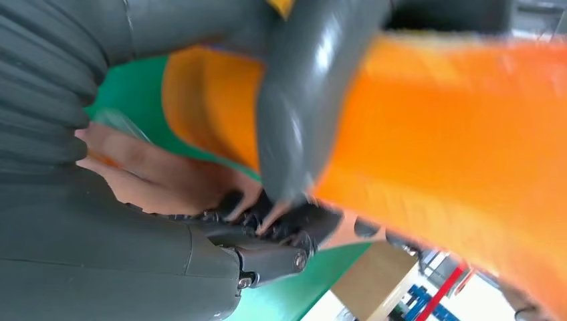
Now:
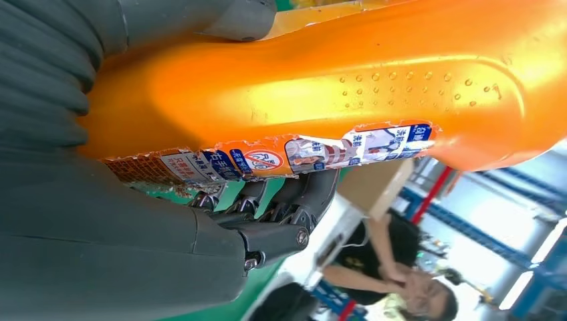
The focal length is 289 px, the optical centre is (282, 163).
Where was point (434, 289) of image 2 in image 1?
out of view
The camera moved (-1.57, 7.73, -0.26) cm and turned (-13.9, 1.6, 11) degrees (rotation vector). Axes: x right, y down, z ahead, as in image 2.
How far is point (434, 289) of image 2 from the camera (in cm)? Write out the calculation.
Match in image 1: out of view, so can't triangulate
Estimated depth ≈ 109.5 cm
